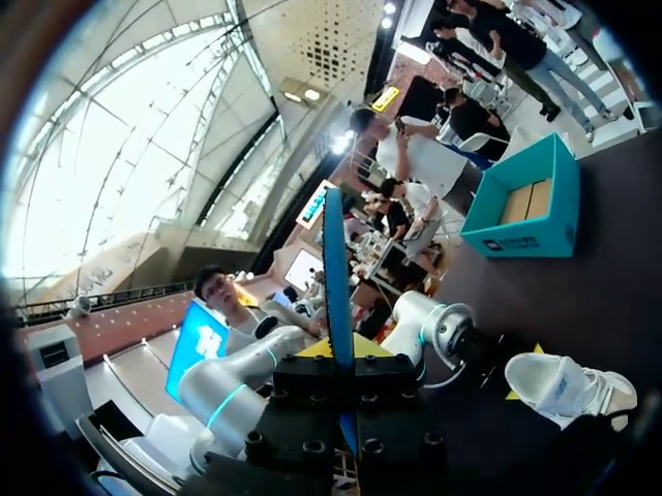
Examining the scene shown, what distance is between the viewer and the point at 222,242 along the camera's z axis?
19.188 ft

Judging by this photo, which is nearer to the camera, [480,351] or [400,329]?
[480,351]

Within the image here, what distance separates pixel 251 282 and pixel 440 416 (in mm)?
6619

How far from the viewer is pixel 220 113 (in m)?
3.475

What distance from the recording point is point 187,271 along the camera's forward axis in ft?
15.738

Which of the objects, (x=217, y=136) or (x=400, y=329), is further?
(x=217, y=136)

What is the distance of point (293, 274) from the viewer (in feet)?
23.003

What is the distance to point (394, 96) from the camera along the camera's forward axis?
504.0cm

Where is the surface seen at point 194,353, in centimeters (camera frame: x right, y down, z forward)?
(-101.8, 67.3, 109.4)

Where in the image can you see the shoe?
[569,388]

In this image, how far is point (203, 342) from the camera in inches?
43.49

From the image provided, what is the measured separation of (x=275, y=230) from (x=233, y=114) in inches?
171.77

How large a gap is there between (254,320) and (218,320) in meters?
0.379

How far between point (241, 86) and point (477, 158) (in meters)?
4.970

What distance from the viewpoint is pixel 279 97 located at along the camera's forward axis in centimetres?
484.9

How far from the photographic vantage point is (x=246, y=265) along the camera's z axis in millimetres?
7246

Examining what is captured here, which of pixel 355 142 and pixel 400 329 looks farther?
pixel 355 142

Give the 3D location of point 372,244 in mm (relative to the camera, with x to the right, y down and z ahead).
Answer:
(381, -139, 3085)

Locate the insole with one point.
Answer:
(336, 258)
